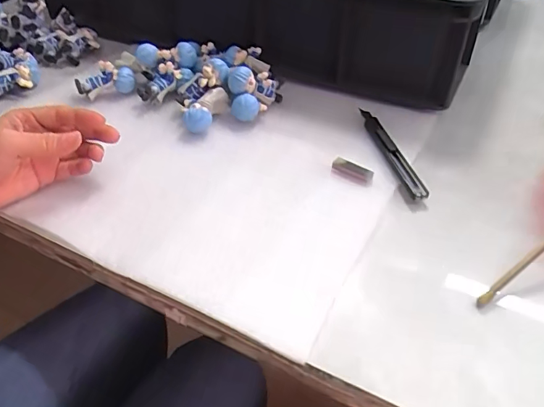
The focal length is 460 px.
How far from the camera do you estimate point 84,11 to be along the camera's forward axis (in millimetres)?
648

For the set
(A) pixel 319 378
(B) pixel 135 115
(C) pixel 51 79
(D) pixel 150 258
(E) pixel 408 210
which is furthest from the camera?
(C) pixel 51 79

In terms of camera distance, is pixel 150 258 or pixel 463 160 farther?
pixel 463 160

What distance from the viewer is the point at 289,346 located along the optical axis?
284 millimetres

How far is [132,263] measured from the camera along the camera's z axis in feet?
1.106

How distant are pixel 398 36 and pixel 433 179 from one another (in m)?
0.151

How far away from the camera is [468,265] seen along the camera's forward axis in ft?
1.110

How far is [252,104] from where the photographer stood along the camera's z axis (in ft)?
1.563

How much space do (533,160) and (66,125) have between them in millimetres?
419

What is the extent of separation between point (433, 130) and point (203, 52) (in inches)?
10.83

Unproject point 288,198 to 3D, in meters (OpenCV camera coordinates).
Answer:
(0.015, -0.005, 0.409)

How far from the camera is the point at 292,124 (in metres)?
0.487

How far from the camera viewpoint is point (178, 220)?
395mm

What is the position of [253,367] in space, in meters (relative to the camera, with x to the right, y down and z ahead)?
(-0.021, 0.182, 0.516)

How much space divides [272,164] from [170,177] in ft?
0.320

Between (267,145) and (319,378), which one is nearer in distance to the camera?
(319,378)

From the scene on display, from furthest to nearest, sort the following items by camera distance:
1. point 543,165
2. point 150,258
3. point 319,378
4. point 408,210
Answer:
point 543,165 → point 408,210 → point 150,258 → point 319,378

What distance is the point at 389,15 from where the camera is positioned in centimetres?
41.6

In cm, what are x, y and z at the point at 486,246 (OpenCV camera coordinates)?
(16.4, 3.3, 35.5)

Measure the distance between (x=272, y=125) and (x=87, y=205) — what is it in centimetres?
19.8

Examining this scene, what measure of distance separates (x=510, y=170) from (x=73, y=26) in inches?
21.90

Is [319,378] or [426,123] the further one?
[426,123]

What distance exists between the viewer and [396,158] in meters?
0.421
